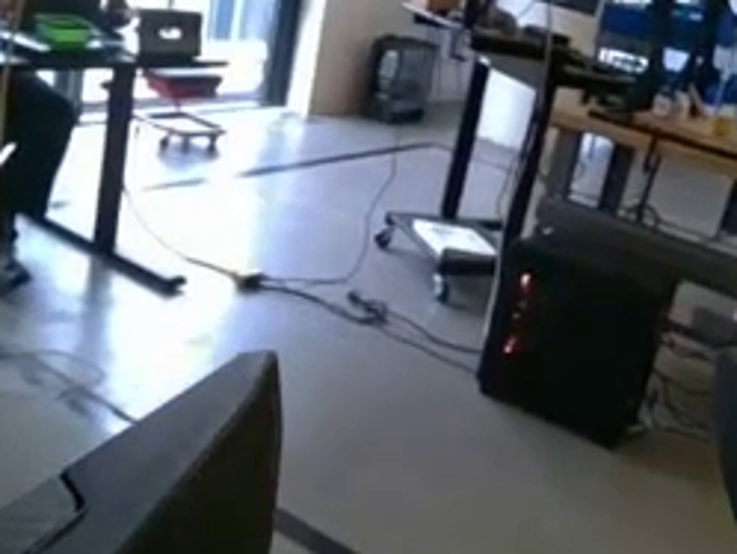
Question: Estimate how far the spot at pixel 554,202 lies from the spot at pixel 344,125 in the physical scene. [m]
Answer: Roughly 2.780 meters

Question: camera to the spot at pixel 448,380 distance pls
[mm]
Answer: Roughly 2900 millimeters

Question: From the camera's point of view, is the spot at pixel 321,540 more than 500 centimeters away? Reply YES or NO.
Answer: NO

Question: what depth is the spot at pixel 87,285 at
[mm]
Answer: Roughly 3062 millimeters

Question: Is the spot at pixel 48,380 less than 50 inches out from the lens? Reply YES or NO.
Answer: NO

